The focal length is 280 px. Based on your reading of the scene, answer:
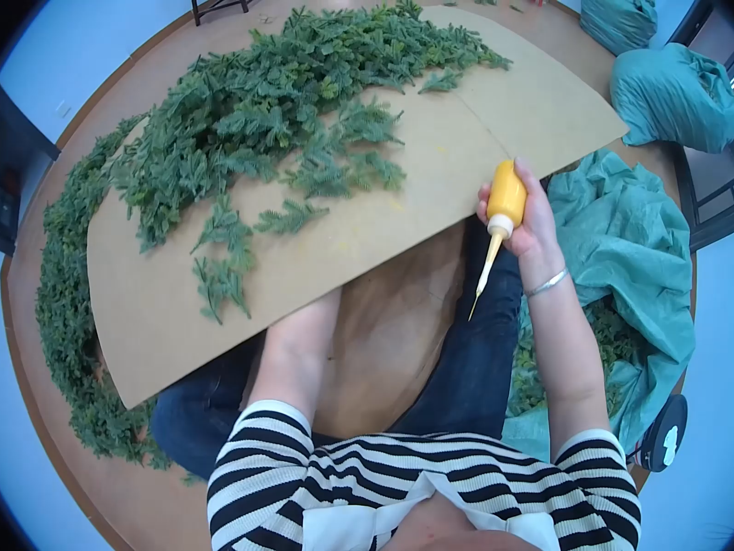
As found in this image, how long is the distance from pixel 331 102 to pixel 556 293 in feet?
1.324

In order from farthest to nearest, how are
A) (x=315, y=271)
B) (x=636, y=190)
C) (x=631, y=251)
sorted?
(x=636, y=190) → (x=631, y=251) → (x=315, y=271)

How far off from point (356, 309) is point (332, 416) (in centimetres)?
23.7

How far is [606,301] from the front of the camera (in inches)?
20.42

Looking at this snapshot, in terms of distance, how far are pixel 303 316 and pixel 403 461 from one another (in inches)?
7.98

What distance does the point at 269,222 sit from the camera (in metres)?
0.324

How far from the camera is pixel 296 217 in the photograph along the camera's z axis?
0.328m

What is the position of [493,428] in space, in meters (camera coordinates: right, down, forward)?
(0.219, 0.268, 0.406)

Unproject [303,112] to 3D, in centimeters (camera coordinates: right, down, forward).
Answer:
(-8.9, -22.3, 33.4)

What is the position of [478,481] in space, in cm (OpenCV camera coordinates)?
(10.2, 19.3, 19.6)

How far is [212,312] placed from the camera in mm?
321

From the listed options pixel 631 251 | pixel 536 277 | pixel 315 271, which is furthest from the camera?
pixel 631 251

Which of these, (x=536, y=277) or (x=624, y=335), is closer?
(x=536, y=277)

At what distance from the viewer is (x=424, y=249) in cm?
62.5

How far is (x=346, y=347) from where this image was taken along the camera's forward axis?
0.577 meters

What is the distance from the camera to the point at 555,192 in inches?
22.77

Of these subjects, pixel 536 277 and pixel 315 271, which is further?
pixel 315 271

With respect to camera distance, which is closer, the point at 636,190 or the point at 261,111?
the point at 261,111

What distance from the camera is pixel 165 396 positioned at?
31.9cm

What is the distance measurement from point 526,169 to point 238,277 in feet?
1.208

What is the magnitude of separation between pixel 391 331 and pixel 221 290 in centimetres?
36.5

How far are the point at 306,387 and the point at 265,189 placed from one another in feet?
0.870

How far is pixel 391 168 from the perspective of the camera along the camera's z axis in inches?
13.26
